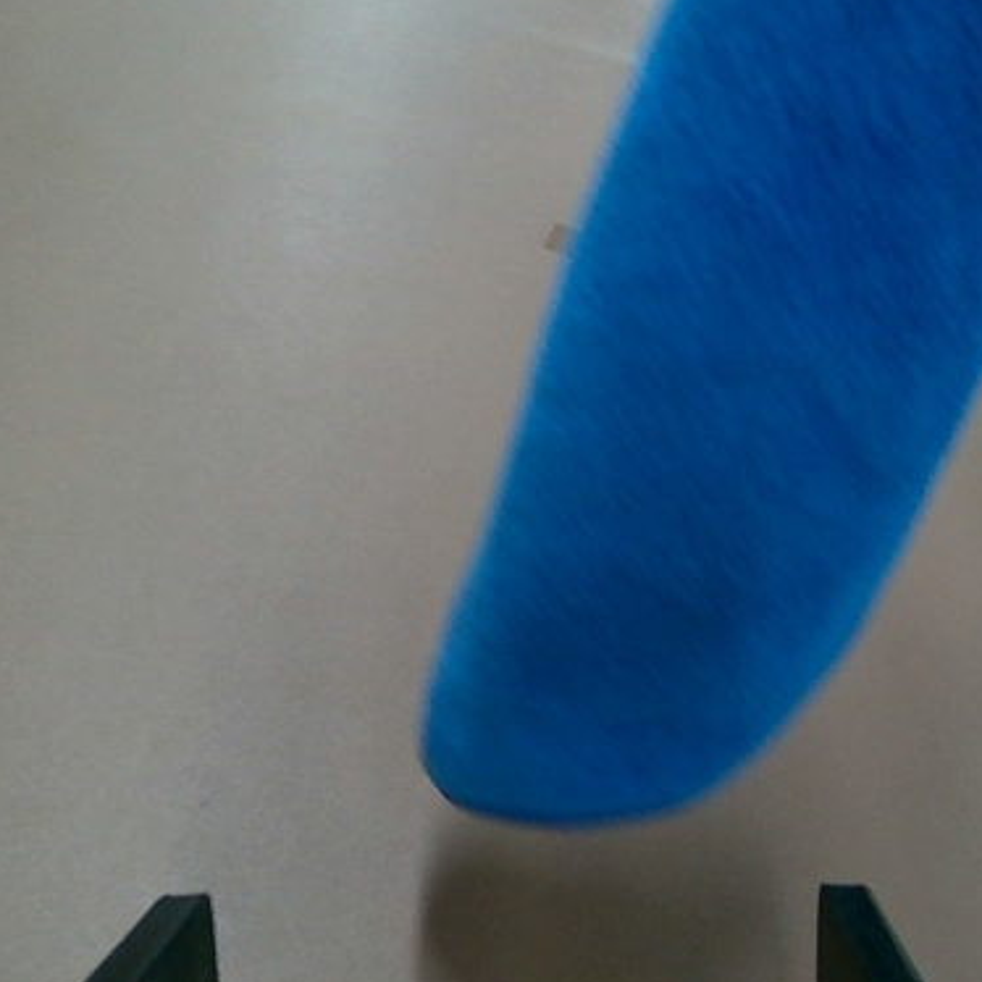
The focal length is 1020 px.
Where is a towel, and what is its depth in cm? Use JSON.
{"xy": [789, 355], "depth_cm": 19.3}
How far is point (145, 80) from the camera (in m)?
0.577
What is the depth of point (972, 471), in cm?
53.6
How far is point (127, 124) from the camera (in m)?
0.540
